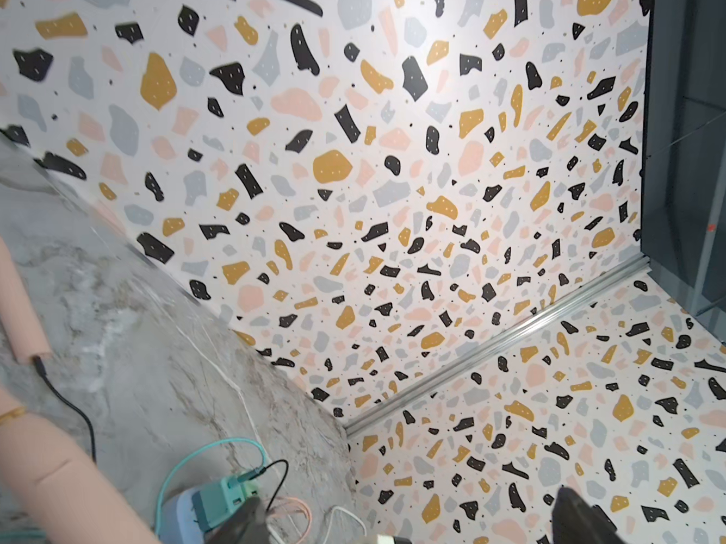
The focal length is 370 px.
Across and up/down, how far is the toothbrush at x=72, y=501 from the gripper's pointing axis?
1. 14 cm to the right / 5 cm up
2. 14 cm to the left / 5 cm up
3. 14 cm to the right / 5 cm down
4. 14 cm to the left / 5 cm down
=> 4. 14 cm to the left / 5 cm down
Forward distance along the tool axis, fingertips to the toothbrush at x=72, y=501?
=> 4 cm
